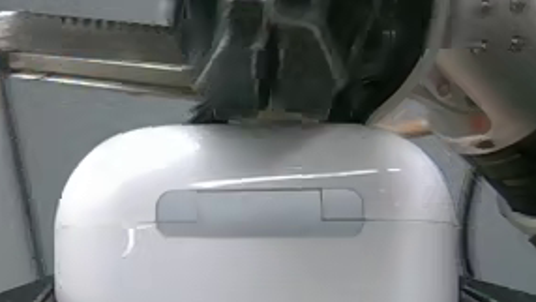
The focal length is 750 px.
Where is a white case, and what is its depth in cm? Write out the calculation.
Location: (257, 301)
Edges: (57, 297), (458, 297)
Size in the image = 458 - 57 = 401 px
Physical size ~ 5.0 cm
Distance from the camera = focal length * physical size / size in the image = 750 * 5.0 / 401 = 9.4 cm
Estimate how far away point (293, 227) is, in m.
0.093
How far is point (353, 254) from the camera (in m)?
0.092
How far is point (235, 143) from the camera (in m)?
0.096
